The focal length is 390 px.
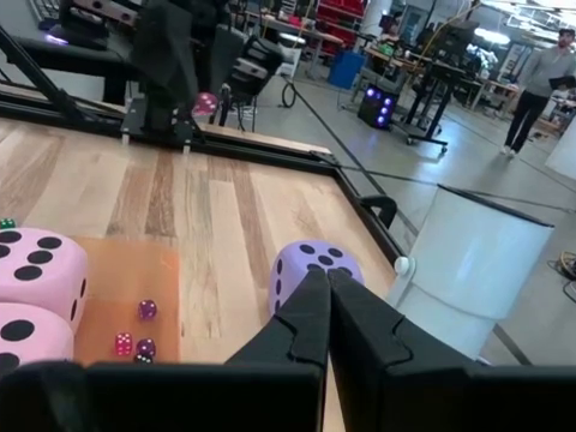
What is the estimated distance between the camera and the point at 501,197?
3858mm

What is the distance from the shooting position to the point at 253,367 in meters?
0.04

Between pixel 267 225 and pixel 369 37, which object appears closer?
pixel 267 225

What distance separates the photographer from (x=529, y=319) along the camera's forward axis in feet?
7.28

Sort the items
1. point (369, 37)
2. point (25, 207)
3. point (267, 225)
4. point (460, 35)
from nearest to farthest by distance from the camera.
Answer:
point (25, 207)
point (267, 225)
point (460, 35)
point (369, 37)

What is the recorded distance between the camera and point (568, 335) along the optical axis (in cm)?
218.5

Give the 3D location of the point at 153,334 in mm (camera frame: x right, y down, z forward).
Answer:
(-125, 110, 361)

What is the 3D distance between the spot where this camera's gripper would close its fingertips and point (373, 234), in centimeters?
56.7

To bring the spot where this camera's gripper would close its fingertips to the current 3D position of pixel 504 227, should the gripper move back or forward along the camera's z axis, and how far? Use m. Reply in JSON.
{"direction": "forward", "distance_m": 0.218}

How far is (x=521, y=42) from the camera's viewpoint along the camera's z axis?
5.12m

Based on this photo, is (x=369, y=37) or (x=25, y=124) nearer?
(x=25, y=124)

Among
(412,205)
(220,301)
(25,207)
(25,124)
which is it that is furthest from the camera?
(412,205)

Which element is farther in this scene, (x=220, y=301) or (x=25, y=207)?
(x=25, y=207)

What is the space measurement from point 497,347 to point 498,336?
0.10 meters

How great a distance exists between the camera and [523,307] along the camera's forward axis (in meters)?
2.32

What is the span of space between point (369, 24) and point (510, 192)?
2.81 meters

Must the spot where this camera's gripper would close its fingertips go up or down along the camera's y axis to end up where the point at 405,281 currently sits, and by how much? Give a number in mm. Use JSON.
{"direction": "down", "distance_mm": 45}

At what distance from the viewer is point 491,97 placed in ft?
18.26

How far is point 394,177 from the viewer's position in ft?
11.83

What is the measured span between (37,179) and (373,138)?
4.26 m

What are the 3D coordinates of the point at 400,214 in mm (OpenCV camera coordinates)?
(847, -13, 2930)

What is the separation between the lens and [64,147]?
2.046 ft

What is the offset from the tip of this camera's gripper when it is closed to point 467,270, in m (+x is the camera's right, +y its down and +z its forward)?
(0.146, 0.029, 0.230)

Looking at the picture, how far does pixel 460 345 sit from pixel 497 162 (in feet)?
17.49

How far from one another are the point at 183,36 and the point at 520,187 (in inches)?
192.44

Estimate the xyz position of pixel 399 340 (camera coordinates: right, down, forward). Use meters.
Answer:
(0.019, 0.021, 0.065)

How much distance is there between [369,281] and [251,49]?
1.113 feet
